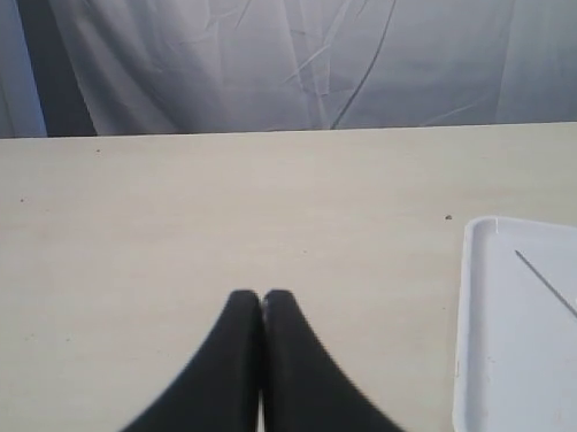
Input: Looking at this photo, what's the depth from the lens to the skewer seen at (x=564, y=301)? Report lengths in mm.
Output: approx. 425 millimeters
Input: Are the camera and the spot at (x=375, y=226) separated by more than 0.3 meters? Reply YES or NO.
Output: YES
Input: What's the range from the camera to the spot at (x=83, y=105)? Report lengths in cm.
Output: approx. 91 centimeters
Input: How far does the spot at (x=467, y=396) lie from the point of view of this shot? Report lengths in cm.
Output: approx. 35 centimeters
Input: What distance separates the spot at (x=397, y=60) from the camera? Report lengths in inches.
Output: approx. 30 inches
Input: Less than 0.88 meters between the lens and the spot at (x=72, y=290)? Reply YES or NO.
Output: YES
